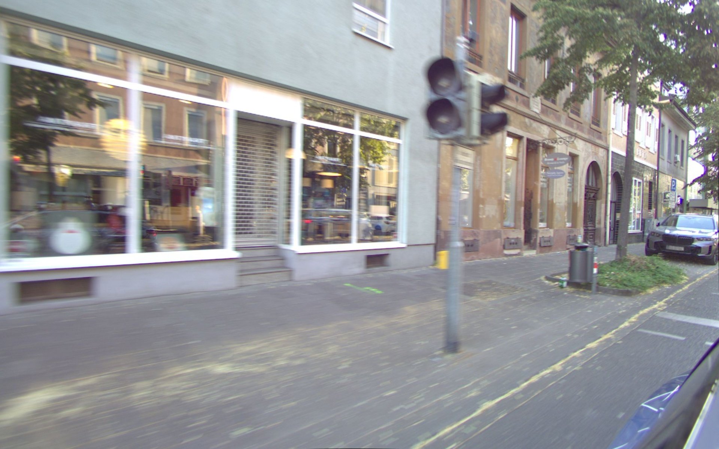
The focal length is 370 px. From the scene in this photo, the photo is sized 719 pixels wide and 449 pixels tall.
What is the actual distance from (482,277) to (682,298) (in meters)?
3.68

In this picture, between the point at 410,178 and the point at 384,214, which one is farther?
the point at 384,214

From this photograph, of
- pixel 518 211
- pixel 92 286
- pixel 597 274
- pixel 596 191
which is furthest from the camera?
pixel 596 191

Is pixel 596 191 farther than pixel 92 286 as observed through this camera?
Yes

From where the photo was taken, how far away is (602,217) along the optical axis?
57.0 ft

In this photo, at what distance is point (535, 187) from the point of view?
1304cm

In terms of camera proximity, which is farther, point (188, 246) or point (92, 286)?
point (188, 246)

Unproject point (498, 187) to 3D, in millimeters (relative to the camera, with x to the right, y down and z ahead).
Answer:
(4299, -941, 11116)

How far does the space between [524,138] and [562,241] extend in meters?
4.61

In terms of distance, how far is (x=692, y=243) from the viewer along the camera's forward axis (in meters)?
12.9

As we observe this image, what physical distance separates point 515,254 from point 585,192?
6.26 metres

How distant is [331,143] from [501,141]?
5.15 metres

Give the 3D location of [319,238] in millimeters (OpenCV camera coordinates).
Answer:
(-860, 420, 8973)

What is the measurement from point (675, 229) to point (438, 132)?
47.2ft

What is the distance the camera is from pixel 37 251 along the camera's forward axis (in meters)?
4.64

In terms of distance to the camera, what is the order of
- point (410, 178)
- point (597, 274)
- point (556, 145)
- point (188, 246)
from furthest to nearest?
point (556, 145) → point (410, 178) → point (597, 274) → point (188, 246)

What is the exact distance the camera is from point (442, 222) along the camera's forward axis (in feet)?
31.1

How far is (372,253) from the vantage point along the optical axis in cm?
772

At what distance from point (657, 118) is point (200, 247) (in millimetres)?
28451

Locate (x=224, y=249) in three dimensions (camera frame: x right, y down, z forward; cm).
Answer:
(-200, 43, 574)

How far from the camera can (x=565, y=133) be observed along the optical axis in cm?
1405

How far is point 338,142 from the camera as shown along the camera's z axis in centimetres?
1142

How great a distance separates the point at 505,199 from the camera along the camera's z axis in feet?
37.2
